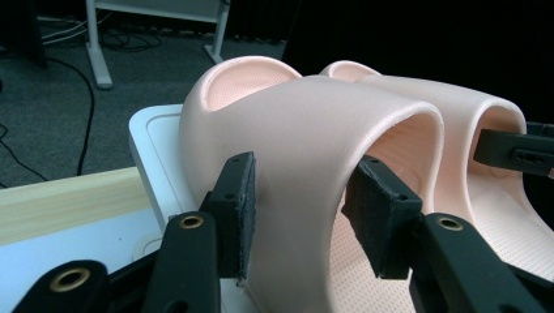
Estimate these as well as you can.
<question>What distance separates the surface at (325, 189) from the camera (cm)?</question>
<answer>Roughly 8.0 cm.</answer>
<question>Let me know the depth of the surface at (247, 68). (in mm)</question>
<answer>Roughly 192 mm.</answer>
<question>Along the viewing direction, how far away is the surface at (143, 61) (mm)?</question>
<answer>Roughly 1725 mm.</answer>
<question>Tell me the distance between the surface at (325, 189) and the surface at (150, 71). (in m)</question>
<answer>Roughly 1.849 m.</answer>
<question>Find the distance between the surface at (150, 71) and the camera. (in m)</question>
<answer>Roughly 1.681 m.</answer>
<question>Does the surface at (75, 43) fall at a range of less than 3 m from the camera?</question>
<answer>Yes.</answer>
